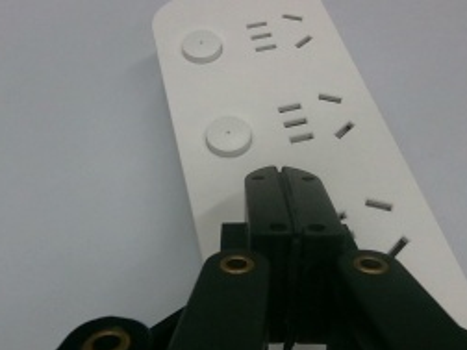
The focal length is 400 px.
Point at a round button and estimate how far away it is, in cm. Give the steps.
Location: (202, 45)
Edge pixels: (182, 47), (221, 47)
Apparent size = 221 - 182 = 39 px
Real size ≈ 1.4 cm
Distance from the camera = focal length · real size / apparent size = 400 · 1.4 / 39 = 14.4 cm
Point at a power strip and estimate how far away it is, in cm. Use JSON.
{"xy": [273, 106], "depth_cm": 13.8}
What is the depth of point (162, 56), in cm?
15.0
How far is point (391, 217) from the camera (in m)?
0.12
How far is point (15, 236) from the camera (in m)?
0.15
